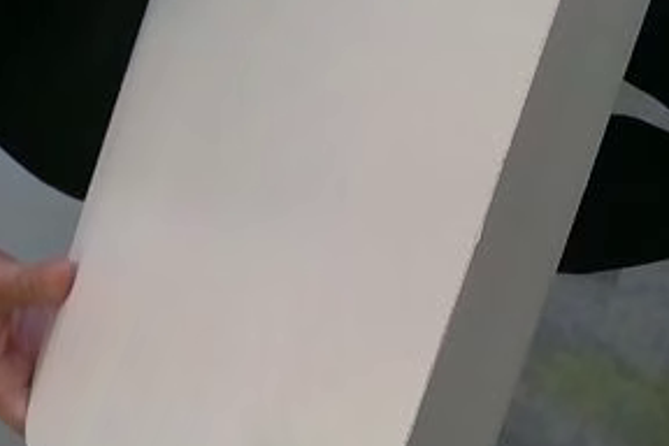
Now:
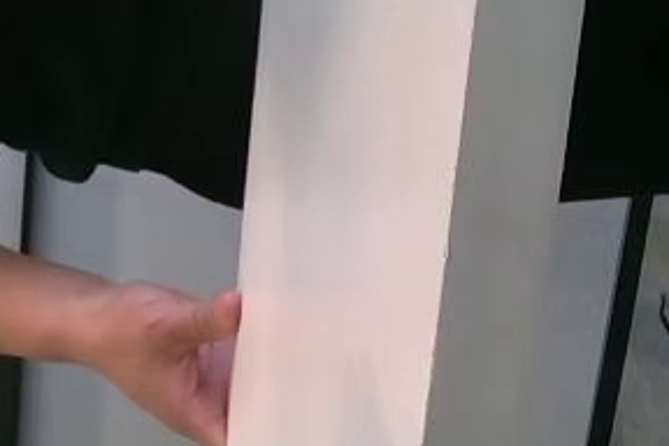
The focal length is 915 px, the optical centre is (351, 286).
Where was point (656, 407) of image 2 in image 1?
out of view
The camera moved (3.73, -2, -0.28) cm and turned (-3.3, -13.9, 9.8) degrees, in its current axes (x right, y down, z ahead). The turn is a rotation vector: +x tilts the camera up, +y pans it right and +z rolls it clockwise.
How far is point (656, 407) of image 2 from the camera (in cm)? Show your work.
Same point in image 1: out of view, so can't triangulate
Depth by eye ≈ 146.4 cm
